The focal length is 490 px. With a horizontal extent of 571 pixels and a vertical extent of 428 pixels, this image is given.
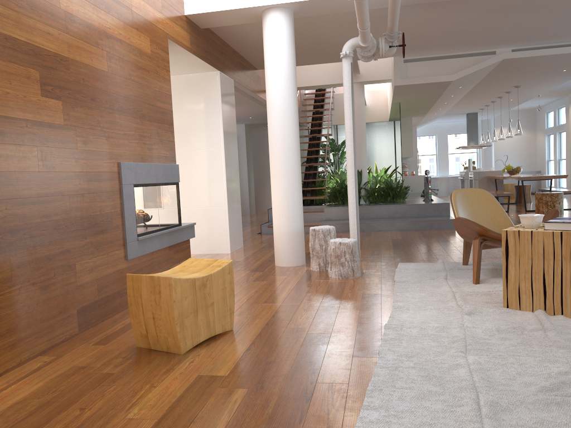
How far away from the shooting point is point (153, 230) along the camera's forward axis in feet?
13.7

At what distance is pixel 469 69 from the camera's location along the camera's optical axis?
750cm

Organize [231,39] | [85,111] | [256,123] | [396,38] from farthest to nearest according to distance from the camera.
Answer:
[256,123] → [231,39] → [396,38] → [85,111]

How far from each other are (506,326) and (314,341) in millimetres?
1107

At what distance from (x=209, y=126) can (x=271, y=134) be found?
1.39m

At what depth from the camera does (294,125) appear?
5.06 meters

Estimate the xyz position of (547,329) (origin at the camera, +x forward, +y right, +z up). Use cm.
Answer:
(270, 143, -63)

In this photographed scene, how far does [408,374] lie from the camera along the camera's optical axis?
2.23 metres

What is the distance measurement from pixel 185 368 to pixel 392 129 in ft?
37.9

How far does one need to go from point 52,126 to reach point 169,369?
160cm

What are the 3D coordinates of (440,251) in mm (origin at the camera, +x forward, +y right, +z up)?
(5575, 1751, -424)

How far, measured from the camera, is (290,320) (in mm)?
3197

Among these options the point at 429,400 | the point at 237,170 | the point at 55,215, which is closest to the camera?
the point at 429,400

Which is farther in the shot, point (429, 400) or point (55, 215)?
point (55, 215)

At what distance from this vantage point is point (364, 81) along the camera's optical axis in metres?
8.89

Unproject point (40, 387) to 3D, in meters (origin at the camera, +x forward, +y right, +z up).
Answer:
(2.31, -1.14, -0.81)

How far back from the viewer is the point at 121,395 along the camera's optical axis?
218cm

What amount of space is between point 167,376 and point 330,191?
23.0ft

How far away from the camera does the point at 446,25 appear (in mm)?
6172

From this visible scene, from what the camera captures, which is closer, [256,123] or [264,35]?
[264,35]

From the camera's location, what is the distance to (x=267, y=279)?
4.52 metres

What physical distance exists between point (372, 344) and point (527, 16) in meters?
5.13

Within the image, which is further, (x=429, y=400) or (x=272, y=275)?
(x=272, y=275)
